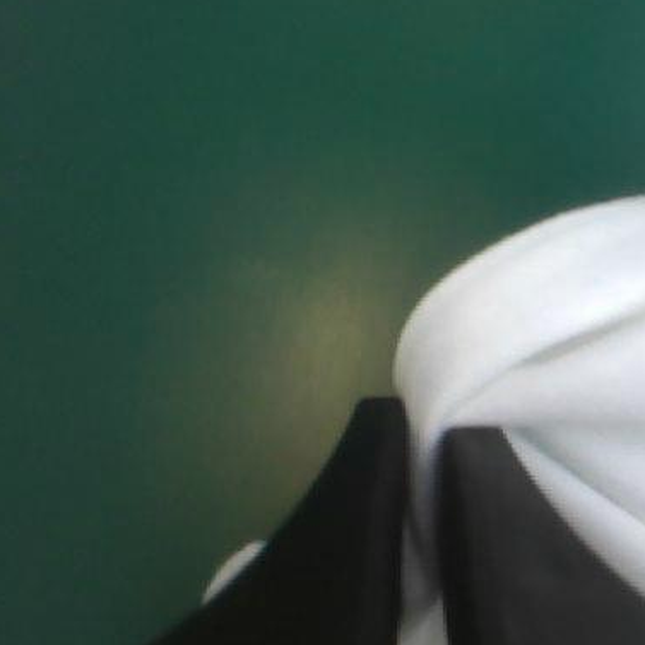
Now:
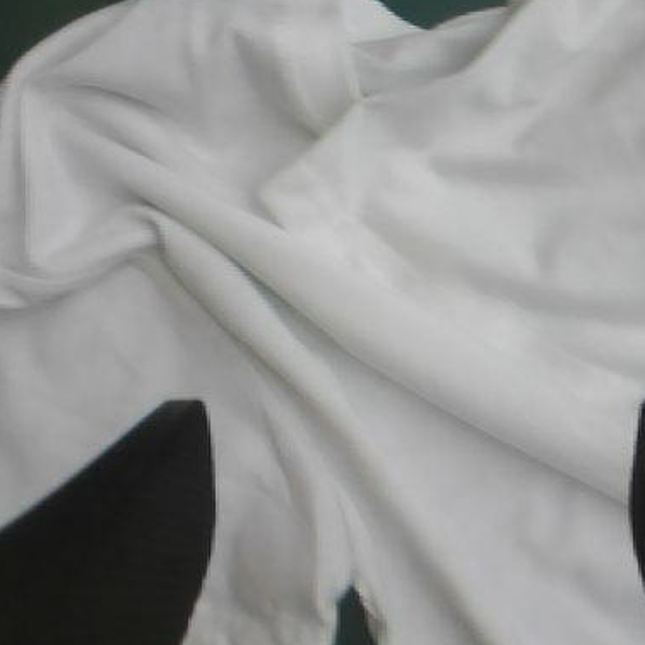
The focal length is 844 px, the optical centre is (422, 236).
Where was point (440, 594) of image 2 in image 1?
out of view
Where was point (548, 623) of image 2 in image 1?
out of view
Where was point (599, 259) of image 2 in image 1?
out of view
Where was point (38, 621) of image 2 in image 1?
on the gripper
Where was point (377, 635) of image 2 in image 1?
out of view
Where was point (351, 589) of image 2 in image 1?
out of view
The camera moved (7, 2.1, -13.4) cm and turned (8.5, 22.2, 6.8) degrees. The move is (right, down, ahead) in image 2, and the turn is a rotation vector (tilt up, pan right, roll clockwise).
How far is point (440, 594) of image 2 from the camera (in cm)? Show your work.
Same point in image 1: out of view, so can't triangulate
Depth by eye ≈ 29.8 cm
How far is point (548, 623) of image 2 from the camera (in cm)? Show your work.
Same point in image 1: out of view, so can't triangulate
Depth by eye ≈ 29.7 cm
